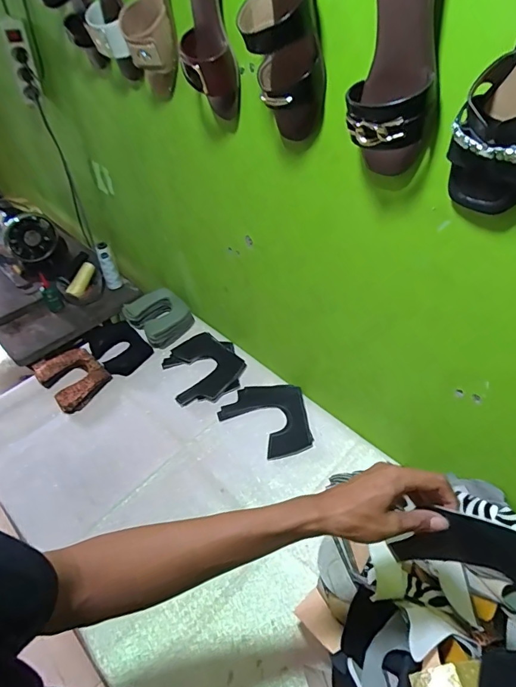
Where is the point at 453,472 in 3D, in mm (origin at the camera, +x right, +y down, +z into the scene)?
(343, 226, 755)

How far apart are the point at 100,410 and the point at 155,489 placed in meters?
0.236

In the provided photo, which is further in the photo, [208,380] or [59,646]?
[208,380]

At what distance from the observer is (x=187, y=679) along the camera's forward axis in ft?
2.066

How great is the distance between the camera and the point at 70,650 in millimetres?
654

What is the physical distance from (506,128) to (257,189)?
437 millimetres

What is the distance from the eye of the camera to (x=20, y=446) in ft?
2.985

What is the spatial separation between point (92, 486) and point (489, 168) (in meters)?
0.832

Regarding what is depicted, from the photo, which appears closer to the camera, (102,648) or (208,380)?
(102,648)

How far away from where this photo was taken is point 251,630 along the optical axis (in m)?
0.677

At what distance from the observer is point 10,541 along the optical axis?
13.73 inches

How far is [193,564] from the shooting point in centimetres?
40.6

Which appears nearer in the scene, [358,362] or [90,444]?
[358,362]

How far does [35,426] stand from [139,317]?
35.0 centimetres

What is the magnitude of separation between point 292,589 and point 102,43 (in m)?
0.946

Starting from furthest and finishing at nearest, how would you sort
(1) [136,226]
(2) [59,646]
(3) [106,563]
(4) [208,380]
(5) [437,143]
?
(1) [136,226]
(4) [208,380]
(2) [59,646]
(5) [437,143]
(3) [106,563]

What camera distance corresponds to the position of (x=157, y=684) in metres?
0.625

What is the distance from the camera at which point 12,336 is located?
3.742 feet

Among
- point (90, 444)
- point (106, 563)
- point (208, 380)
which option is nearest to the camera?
point (106, 563)

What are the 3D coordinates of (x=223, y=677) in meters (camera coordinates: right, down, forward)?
(-0.050, 0.488, 0.630)

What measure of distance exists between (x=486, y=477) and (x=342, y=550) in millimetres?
276

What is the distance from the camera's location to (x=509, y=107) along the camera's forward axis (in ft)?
1.263

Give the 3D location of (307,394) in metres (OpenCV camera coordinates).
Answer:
(0.114, 0.118, 0.986)
